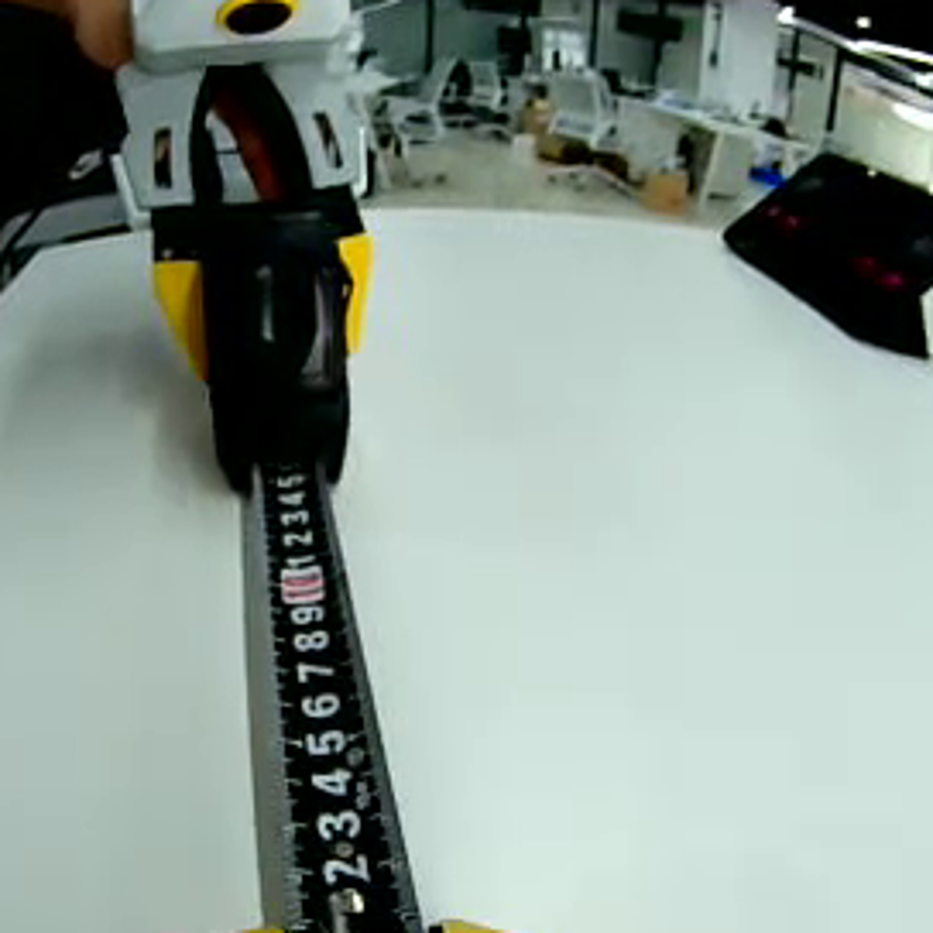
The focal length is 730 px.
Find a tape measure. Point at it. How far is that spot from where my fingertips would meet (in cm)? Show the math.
Where the fingertips would meet: at (386, 896), depth ≈ 12.5 cm
Tape measure: at (348, 914), depth ≈ 11.6 cm
Ahead = object depth − fingertip depth = 11.6 − 12.5 = -0.9 cm
Right of the fingertips ≈ -0.7 cm
Down from the fingertips ≈ -0.1 cm
Distance = √(ahead² + right² + down²) = √((-0.9)² + (-0.7)² + (-0.1)²) = 1.1 cm
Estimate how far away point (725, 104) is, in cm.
411.2
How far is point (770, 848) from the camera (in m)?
0.138
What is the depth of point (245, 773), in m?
0.158
